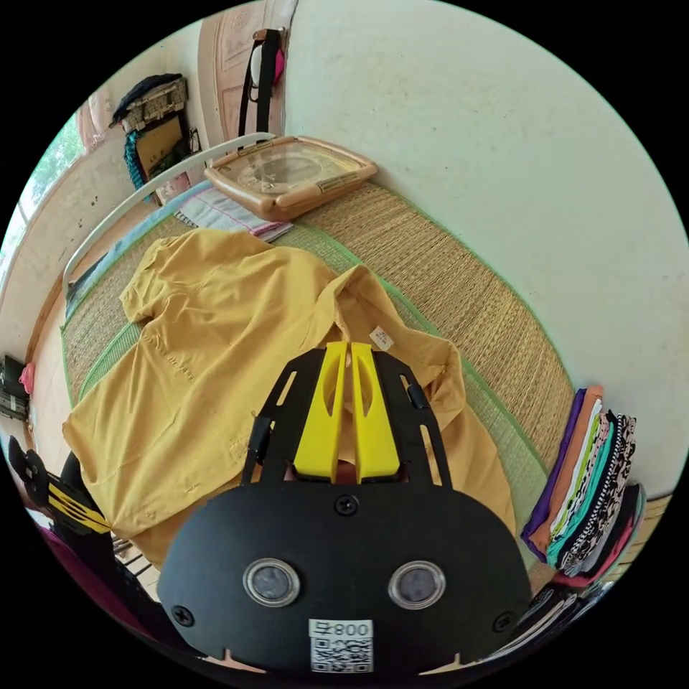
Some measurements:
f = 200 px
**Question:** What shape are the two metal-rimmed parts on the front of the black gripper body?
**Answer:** They are round.

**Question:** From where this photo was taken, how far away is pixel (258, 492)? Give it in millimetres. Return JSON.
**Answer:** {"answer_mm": 46}

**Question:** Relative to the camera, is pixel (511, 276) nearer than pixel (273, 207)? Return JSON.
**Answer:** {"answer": false}

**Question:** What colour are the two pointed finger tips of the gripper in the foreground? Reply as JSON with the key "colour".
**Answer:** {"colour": "yellow"}

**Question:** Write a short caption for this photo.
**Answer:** Gripper over a garment on a woven mat

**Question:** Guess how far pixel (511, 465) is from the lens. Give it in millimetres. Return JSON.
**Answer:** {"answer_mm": 301}

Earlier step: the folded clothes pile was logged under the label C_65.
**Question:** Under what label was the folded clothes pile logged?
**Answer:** C_65

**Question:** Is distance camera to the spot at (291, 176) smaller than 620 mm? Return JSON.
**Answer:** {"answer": true}

